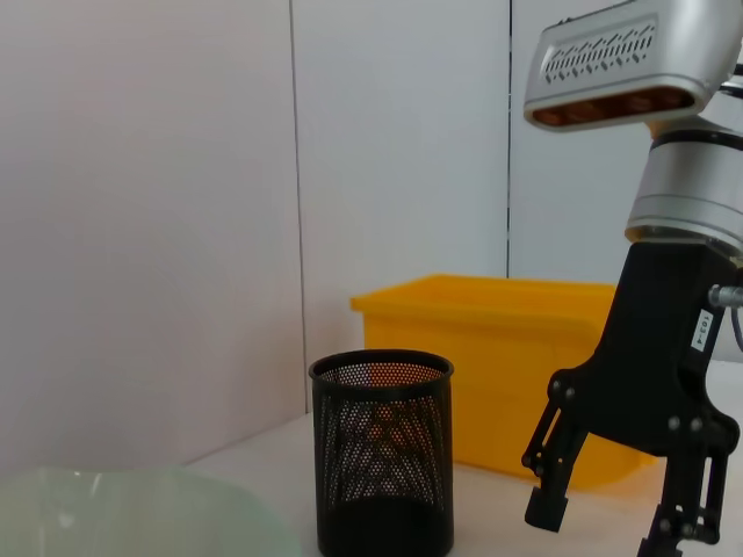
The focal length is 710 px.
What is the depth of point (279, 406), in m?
0.60
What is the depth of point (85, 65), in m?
0.45
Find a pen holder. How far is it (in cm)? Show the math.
Location: (381, 453)
Edge pixels: (315, 453), (452, 453)
Size in the image = 452 - 315 = 137 px
Actual size ≈ 7.6 cm
Depth = focal length × actual size / size in the image = 710 × 7.6 / 137 = 39.4 cm
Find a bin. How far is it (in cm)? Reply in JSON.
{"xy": [511, 360], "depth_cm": 47.1}
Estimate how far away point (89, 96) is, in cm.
44.9
